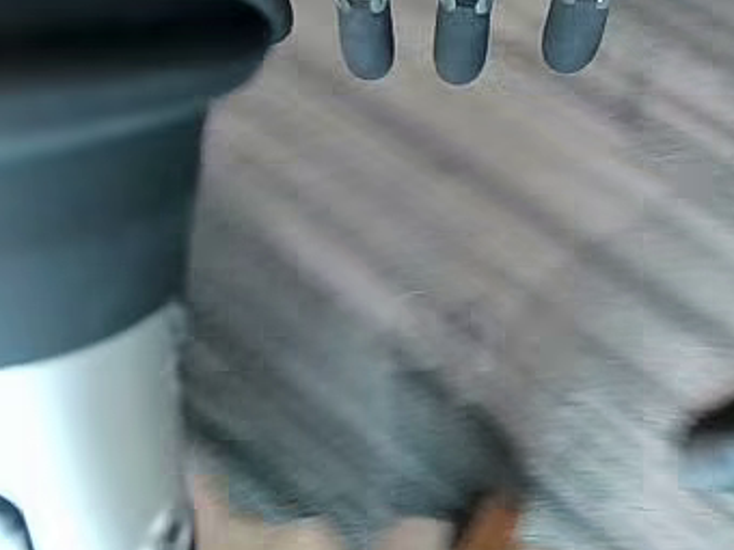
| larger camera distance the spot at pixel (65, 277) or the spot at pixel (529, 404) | The spot at pixel (529, 404). |
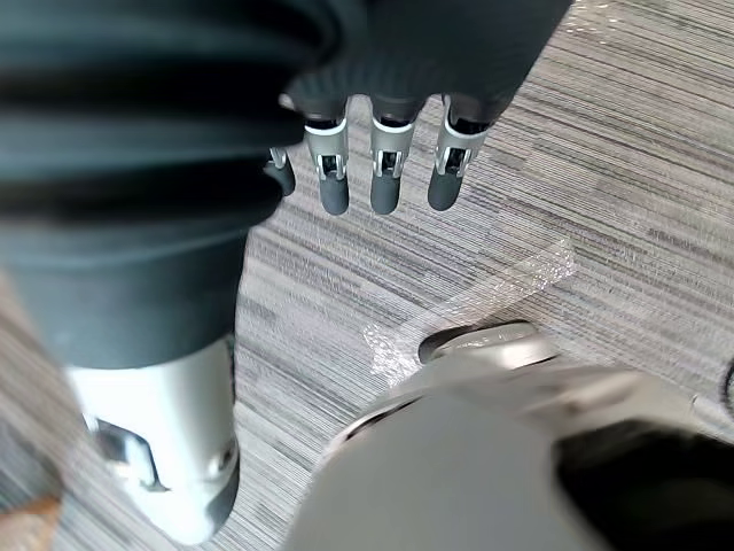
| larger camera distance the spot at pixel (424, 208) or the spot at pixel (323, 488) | The spot at pixel (424, 208). |
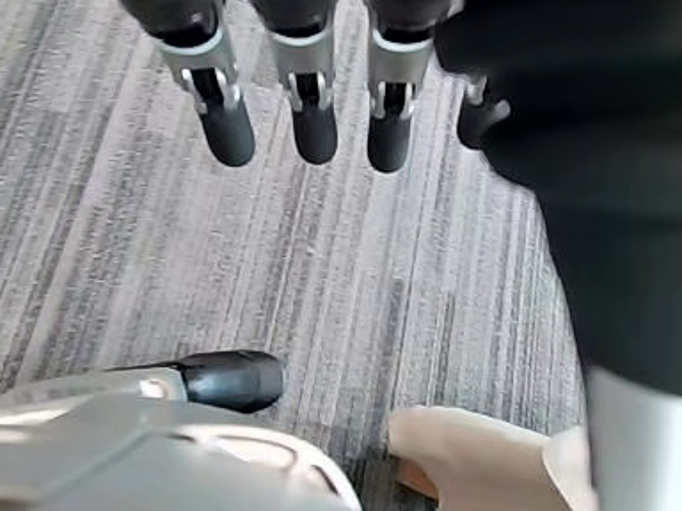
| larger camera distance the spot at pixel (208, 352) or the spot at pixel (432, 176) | The spot at pixel (432, 176). |
